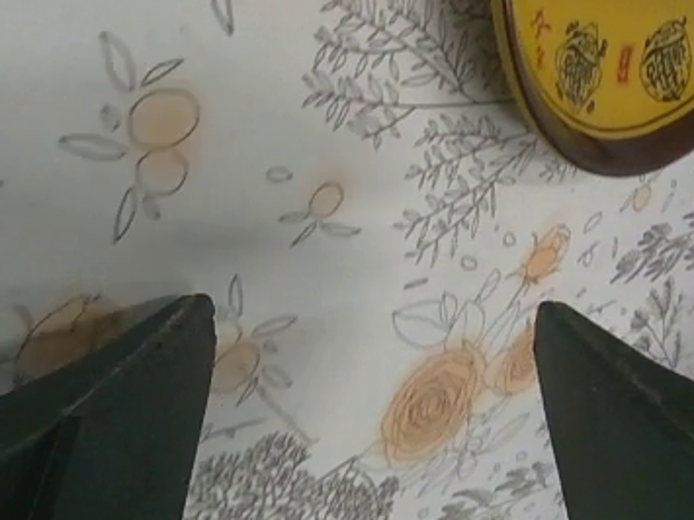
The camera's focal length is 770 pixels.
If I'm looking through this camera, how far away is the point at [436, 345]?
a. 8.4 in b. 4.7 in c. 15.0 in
a
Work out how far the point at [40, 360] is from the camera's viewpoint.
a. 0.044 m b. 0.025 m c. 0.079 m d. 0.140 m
d
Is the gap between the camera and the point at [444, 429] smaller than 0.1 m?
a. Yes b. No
b
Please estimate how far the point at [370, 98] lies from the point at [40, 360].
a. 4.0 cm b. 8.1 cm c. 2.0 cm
b
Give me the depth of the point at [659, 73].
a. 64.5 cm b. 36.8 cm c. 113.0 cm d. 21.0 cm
d
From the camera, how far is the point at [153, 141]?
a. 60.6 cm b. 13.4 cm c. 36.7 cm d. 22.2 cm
b
